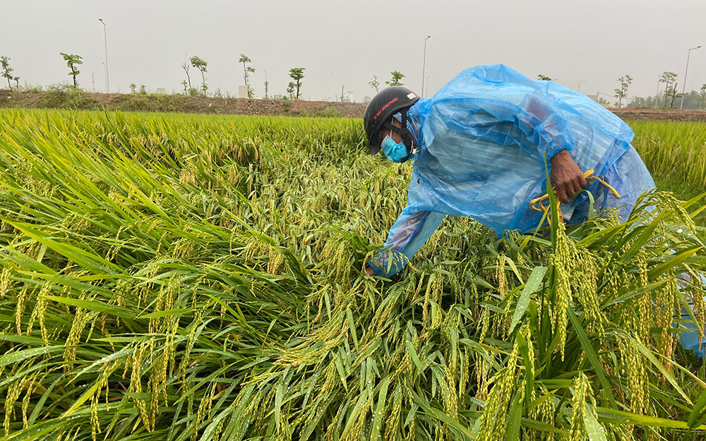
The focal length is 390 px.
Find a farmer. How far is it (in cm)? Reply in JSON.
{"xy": [499, 155], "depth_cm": 125.4}
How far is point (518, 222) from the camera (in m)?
1.268
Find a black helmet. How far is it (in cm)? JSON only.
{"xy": [385, 113], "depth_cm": 143.3}
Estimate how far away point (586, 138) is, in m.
1.148
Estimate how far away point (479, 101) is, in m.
1.185
